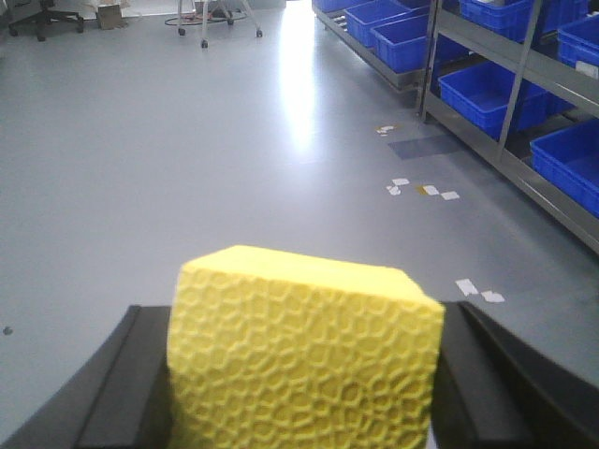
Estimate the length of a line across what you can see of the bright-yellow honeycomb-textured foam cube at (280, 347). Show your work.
Real span: about 5.2 cm
Opposite edges: (168, 347), (438, 347)
Apparent span = 438 - 168 = 270 px
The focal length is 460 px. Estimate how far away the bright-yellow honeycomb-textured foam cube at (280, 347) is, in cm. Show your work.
Depth = focal length * real span / apparent span = 460 * 5.2 / 270 = 8.9 cm
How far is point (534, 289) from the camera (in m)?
1.49
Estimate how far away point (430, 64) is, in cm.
233.1
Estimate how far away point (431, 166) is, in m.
2.12
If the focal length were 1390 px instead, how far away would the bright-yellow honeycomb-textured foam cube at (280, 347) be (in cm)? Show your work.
Depth = focal length * real span / apparent span = 1390 * 5.2 / 270 = 26.8 cm
